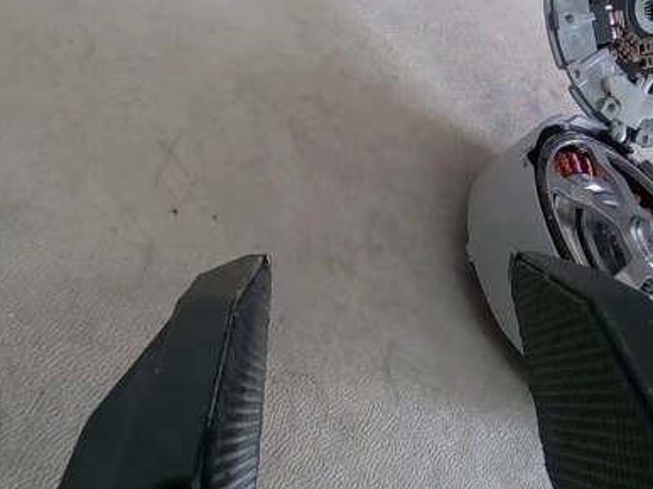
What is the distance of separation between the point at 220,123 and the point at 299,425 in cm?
7.0

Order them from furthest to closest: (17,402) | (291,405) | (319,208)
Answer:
(319,208), (291,405), (17,402)

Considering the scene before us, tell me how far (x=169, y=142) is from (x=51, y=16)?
0.125 ft

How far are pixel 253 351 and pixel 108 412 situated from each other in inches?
1.44

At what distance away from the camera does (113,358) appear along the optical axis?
4.32 inches

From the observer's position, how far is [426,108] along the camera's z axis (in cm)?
20.1

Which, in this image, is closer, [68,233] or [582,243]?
[68,233]

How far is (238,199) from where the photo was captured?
5.67 inches

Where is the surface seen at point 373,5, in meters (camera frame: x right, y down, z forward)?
(0.015, -0.078, 0.215)

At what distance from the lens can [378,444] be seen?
13.2cm

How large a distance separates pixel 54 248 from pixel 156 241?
19 mm

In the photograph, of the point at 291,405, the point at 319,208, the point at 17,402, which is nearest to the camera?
the point at 17,402

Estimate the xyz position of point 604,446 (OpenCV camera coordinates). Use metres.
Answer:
(0.029, 0.021, 0.071)

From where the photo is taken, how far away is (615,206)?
0.183m

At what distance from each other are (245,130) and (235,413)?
9.1 centimetres

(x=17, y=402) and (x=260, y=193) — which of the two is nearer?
(x=17, y=402)

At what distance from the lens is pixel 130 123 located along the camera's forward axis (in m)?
0.139

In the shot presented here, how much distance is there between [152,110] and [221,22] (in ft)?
0.132

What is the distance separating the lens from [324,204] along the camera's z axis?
158mm

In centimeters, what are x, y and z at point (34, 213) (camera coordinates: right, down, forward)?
(-5.2, -0.5, 11.7)

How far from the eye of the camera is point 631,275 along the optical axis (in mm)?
173

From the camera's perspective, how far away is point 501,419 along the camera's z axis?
156mm
